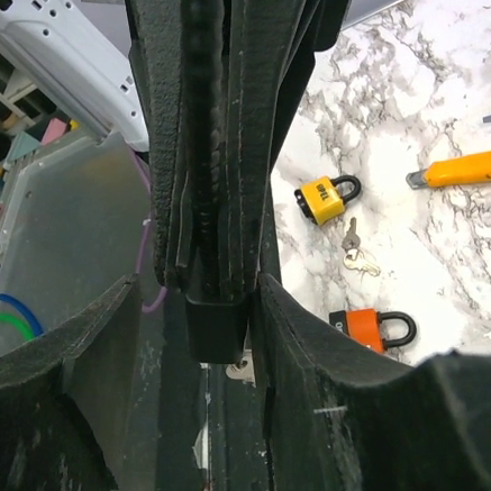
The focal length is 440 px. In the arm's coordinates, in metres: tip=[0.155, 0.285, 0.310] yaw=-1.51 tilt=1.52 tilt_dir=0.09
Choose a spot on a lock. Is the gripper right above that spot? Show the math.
Lock: at (319, 199)
Spot straight below the gripper: (385, 439)
Gap right in the picture ~ -0.010 m
Gap up in the picture ~ 0.237 m
Picture right, in the arm's axes = (cos(yaw), sin(yaw)) = (cos(-1.51), sin(-1.51)) = (0.061, -0.998)
Picture up, in the arm's axes = (-sin(yaw), cos(yaw)) = (0.998, 0.061)
Move = gap right * picture right + gap up * picture up = -0.010 * (0.061, -0.998) + 0.237 * (0.998, 0.061) = (0.236, 0.024) m
Target = tip + move = (0.155, 0.285) + (0.236, 0.024) = (0.391, 0.309) m
Length of the move = sqrt(0.236**2 + 0.024**2) = 0.237 m
Lined up (within 0.02 m)? 0.237 >= 0.02, so no
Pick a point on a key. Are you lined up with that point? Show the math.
Key: at (354, 261)
Spot straight below the gripper: (385, 439)
Gap right in the picture ~ 0.007 m, after correcting for the viewing angle (in raw pixels, the point is left of the landing spot)
Gap up in the picture ~ 0.168 m
Picture right, in the arm's axes = (cos(yaw), sin(yaw)) = (cos(-1.51), sin(-1.51)) = (0.061, -0.998)
Picture up, in the arm's axes = (-sin(yaw), cos(yaw)) = (0.998, 0.061)
Move = gap right * picture right + gap up * picture up = 0.007 * (0.061, -0.998) + 0.168 * (0.998, 0.061) = (0.168, 0.003) m
Target = tip + move = (0.155, 0.285) + (0.168, 0.003) = (0.323, 0.288) m
Length of the move = sqrt(0.168**2 + 0.003**2) = 0.168 m
Lined up (within 0.02 m)? 0.168 >= 0.02, so no
